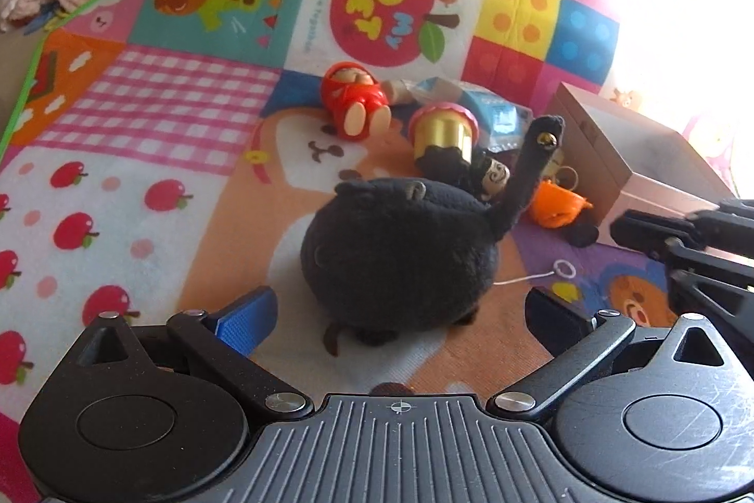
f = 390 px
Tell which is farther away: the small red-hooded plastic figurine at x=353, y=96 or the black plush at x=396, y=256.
the small red-hooded plastic figurine
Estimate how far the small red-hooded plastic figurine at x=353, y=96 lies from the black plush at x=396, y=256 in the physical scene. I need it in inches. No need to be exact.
7 in
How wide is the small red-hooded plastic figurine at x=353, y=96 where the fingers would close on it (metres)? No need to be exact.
0.04 m
